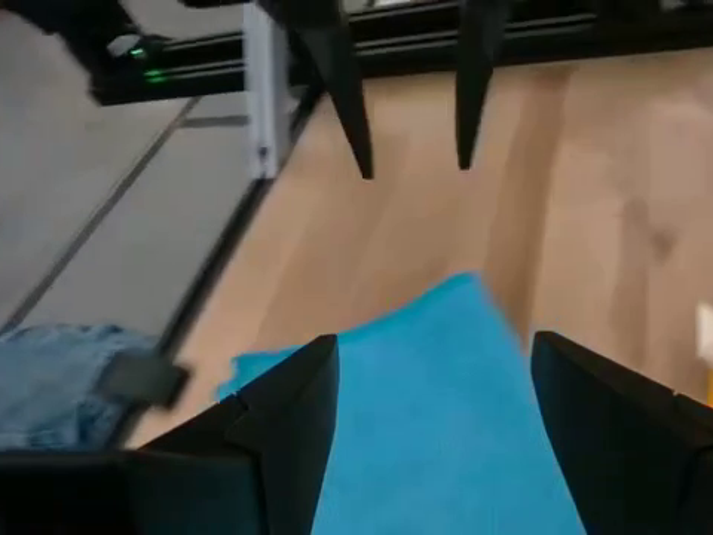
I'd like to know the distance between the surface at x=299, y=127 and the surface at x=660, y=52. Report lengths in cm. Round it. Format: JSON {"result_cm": 25}
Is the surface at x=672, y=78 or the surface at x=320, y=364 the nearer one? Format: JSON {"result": "surface at x=320, y=364"}
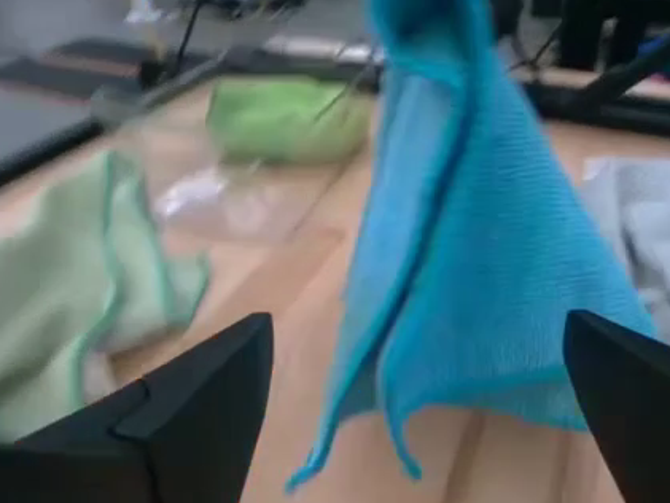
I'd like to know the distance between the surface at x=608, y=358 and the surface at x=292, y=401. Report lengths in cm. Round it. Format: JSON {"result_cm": 24}
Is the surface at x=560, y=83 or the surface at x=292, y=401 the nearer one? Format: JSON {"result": "surface at x=292, y=401"}
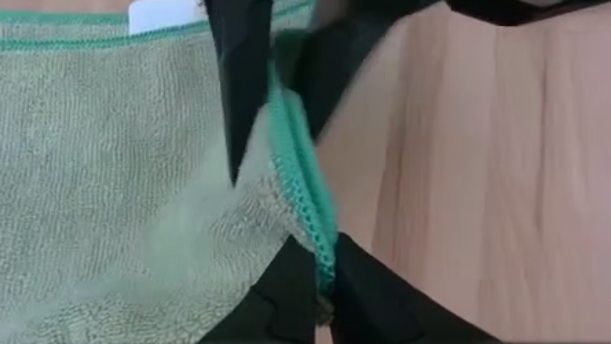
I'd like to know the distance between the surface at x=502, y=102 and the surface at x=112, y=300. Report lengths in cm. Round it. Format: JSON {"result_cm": 20}
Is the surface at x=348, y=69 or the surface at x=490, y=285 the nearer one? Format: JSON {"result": "surface at x=348, y=69"}
